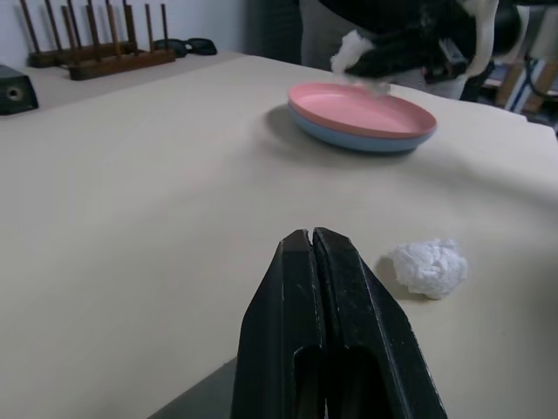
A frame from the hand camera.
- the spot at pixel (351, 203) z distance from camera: 315 mm
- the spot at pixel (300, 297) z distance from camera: 65 mm
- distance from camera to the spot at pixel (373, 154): 405 mm
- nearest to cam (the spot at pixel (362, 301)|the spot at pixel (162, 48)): The spot at pixel (362, 301)
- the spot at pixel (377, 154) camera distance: 404 mm
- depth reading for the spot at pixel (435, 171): 384 mm
